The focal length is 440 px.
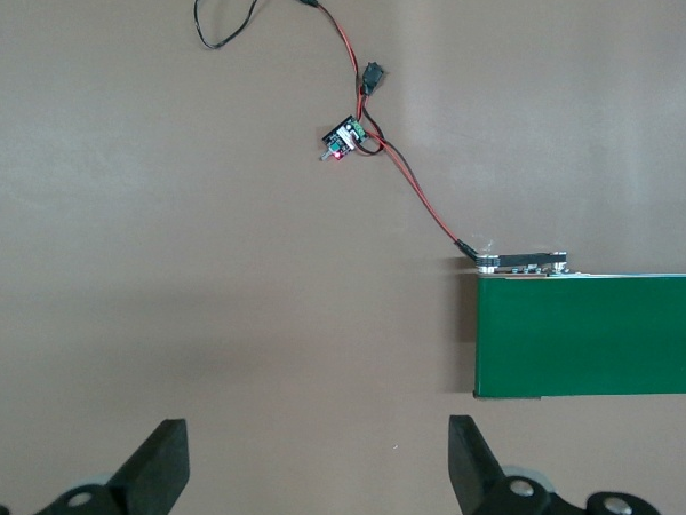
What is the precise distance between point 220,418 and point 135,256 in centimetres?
25.2

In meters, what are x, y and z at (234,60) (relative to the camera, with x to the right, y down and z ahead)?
(-0.138, -0.253, 0.569)

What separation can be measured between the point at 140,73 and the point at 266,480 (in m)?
0.579

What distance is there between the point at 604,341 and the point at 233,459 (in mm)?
519

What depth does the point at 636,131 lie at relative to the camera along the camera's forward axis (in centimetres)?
57.5

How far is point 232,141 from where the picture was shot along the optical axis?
0.581 metres

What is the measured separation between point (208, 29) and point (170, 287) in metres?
0.340

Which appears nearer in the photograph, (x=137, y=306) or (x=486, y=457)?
(x=486, y=457)

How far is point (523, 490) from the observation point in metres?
0.102

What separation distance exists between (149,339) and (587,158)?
63.9 centimetres

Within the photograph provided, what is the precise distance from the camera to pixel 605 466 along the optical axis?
2.056 ft

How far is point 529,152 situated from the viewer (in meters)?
0.579

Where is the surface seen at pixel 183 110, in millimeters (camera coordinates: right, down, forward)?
(-207, -191, 576)

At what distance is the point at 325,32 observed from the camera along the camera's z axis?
0.564 m

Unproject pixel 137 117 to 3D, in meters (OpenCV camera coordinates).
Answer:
(-0.267, -0.182, 0.577)

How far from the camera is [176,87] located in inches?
22.56

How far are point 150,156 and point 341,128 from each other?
0.831 ft

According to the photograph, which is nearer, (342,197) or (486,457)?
(486,457)

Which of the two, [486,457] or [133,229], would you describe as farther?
[133,229]

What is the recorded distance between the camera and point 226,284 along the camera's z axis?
1.975ft

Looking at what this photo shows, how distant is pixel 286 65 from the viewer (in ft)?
1.869
